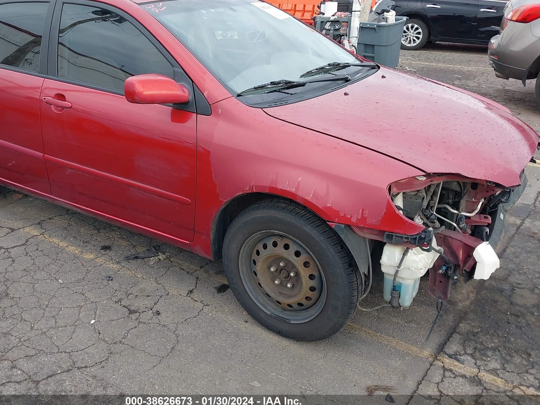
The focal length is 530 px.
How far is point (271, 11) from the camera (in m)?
3.793
